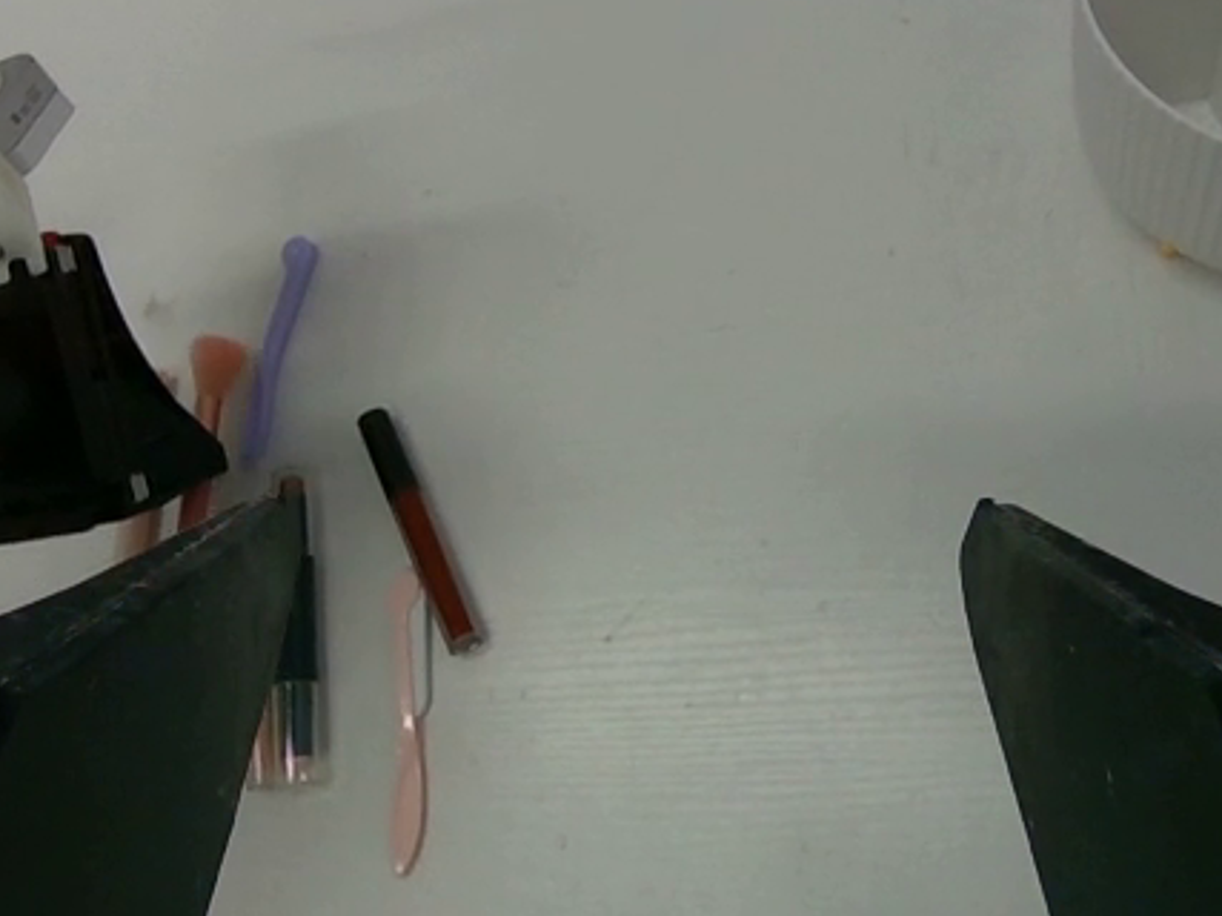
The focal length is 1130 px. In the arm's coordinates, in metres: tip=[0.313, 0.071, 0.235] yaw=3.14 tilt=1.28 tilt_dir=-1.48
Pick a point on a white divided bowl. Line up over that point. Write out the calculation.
White divided bowl: at (1203, 173)
Going straight down, the gripper lands at: (858, 714)
Offset right in the picture: about 0.115 m
Offset up in the picture: about 0.132 m
Picture right, in the arm's axes = (cos(yaw), sin(yaw)) = (cos(3.14), sin(3.14)) = (-1.000, 0.002)
Picture up, in the arm's axes = (-sin(yaw), cos(yaw)) = (-0.002, -1.000)
Move = offset right * picture right + offset up * picture up = 0.115 * (-1.000, 0.002) + 0.132 * (-0.002, -1.000) = (-0.115, -0.132) m
Goal = tip + move = (0.313, 0.071) + (-0.115, -0.132) = (0.198, -0.061) m
Distance to move = sqrt((-0.115)^2 + (-0.132)^2) = 0.175 m
Lined up to begin with (within 0.02 m)? 0.175 >= 0.02, so no
